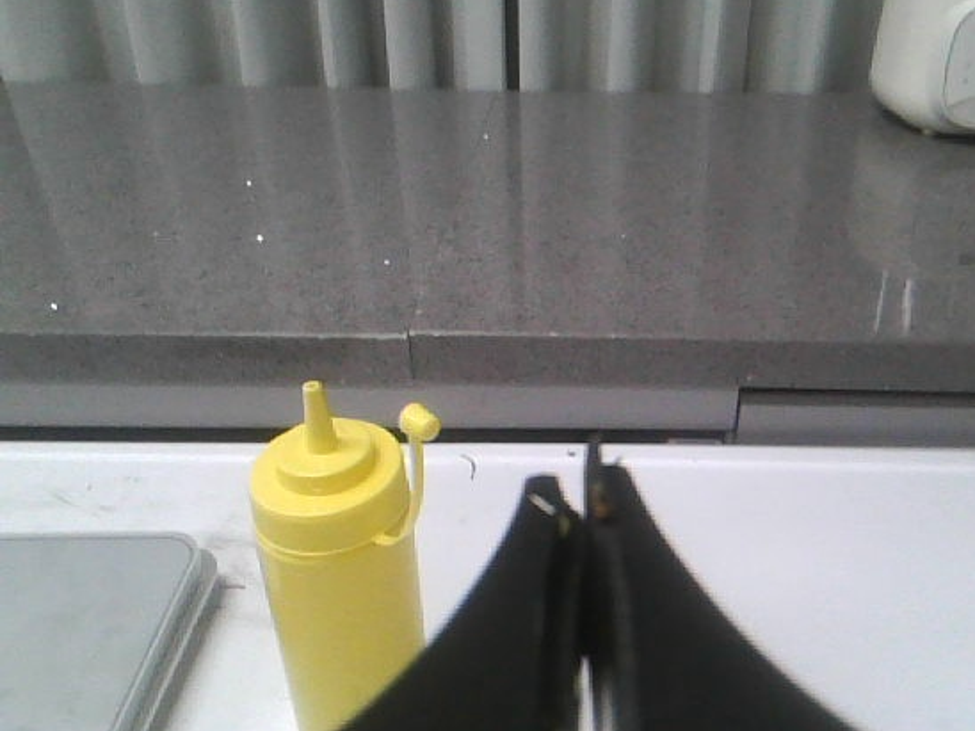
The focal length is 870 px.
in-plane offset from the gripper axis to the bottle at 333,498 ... left: 9 cm / down: 12 cm
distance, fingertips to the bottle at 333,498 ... 24 cm
